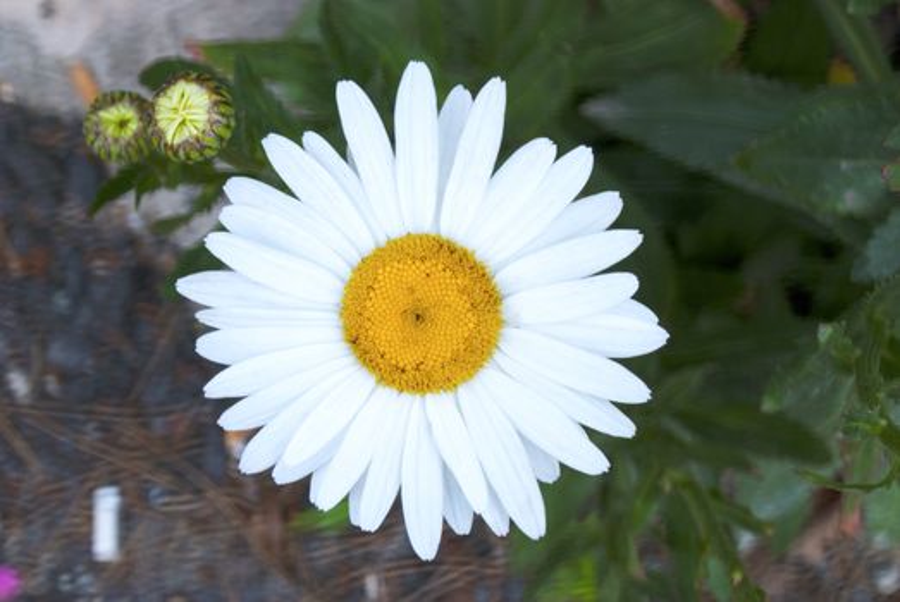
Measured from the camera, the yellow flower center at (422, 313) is 33.3 centimetres away.
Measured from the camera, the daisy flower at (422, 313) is 33.3 centimetres away.
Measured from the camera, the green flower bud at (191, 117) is 33.0 centimetres away.
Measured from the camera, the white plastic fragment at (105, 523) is 51.0 centimetres away.
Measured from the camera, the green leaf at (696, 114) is 41.0 centimetres away.
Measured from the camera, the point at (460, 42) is 42.6 centimetres away.
